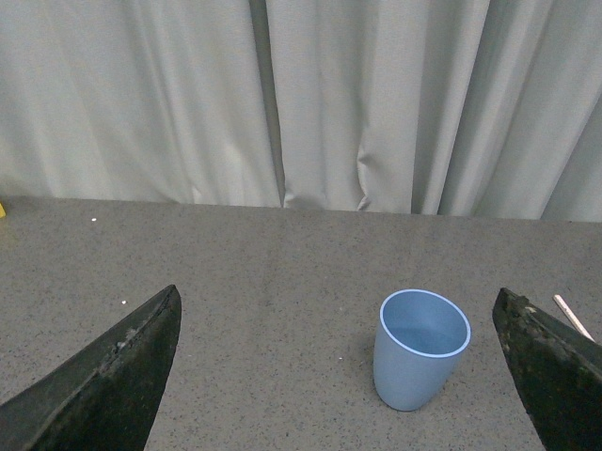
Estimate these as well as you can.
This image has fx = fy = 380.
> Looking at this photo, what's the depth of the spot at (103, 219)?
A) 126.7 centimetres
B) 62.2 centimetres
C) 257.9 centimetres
B
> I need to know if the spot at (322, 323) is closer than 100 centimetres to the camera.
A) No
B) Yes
B
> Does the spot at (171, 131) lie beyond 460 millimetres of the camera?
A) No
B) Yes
B
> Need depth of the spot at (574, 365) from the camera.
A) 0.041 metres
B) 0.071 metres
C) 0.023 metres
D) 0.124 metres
B
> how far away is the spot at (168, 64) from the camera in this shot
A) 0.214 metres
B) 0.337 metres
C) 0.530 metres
C
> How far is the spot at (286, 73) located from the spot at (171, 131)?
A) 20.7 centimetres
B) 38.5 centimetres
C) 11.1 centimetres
A
